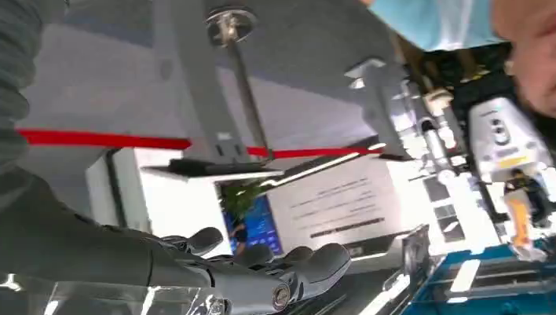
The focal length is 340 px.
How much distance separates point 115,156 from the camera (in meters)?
3.54

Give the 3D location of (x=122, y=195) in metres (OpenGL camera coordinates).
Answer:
(-1.632, -0.402, -3.451)

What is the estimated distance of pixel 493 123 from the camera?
1.61 m

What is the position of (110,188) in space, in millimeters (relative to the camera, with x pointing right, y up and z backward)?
(-1810, -330, -3551)

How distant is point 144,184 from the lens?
324.3 cm

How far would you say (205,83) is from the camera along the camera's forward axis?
138.2cm

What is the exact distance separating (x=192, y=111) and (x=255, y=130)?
1.970 feet

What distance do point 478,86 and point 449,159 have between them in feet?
1.25

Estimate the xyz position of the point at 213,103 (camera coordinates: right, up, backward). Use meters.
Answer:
(-0.264, 0.219, -1.368)

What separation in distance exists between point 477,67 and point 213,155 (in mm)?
1420

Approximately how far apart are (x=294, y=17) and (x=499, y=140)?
1389 mm

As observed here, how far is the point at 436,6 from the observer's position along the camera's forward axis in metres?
0.58

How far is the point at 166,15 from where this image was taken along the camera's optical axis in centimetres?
140.7

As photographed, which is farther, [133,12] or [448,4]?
[133,12]

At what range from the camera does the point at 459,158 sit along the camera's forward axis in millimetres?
1766

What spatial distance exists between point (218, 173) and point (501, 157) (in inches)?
51.02

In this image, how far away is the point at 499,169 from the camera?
162.1cm

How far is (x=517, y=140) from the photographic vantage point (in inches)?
61.83

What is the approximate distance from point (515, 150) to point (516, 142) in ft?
0.12
